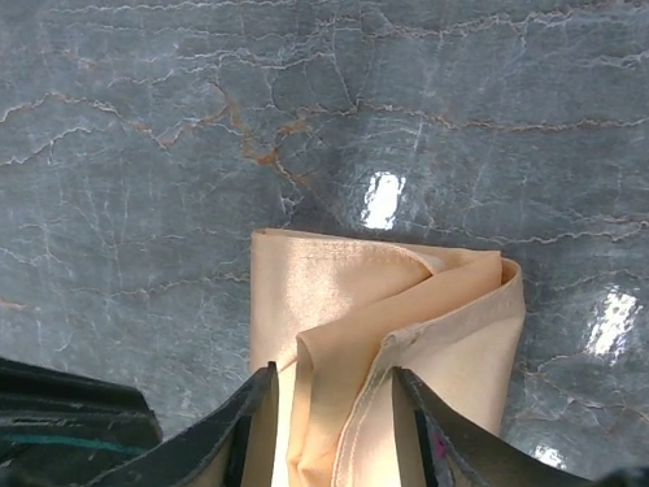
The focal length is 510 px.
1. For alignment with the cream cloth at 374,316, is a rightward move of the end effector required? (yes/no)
yes
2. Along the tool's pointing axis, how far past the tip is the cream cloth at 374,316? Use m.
0.014 metres in the pointing direction.
